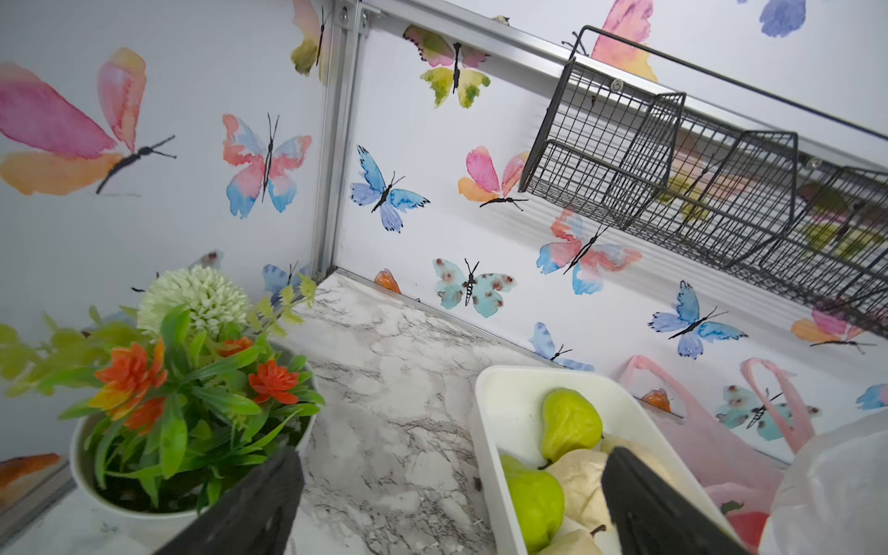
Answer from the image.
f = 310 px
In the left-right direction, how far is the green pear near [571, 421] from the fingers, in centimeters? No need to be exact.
15 cm to the right

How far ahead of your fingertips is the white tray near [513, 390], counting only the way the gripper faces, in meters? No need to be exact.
0.24 m

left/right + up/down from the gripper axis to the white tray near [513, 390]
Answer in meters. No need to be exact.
0.09 m to the right, 0.22 m down

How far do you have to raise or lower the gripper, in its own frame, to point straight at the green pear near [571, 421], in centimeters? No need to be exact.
22 cm down

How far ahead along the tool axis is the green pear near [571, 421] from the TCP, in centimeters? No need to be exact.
20 cm

